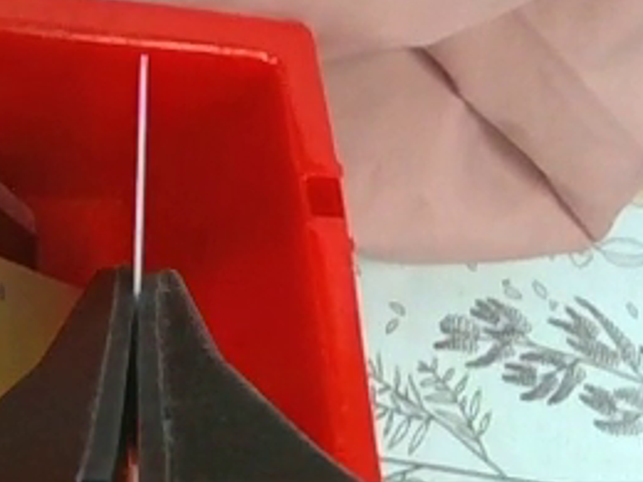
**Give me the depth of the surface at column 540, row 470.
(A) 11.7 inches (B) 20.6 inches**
(A) 11.7 inches

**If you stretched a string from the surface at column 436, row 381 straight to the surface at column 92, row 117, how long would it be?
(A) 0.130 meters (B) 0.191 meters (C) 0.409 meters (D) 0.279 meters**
(A) 0.130 meters

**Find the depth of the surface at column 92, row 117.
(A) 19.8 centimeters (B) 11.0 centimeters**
(A) 19.8 centimeters

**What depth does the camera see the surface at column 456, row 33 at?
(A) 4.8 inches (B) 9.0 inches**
(B) 9.0 inches

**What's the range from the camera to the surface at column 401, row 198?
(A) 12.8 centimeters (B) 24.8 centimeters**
(B) 24.8 centimeters

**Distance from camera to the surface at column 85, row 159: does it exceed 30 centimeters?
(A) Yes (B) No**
(B) No

